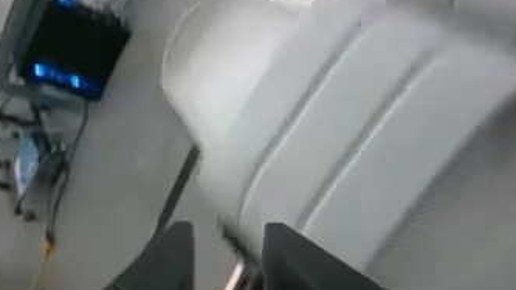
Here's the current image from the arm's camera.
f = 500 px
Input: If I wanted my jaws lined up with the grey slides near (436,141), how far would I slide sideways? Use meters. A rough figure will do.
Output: 0.05 m to the right
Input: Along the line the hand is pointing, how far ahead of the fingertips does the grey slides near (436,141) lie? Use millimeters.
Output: approximately 26 mm
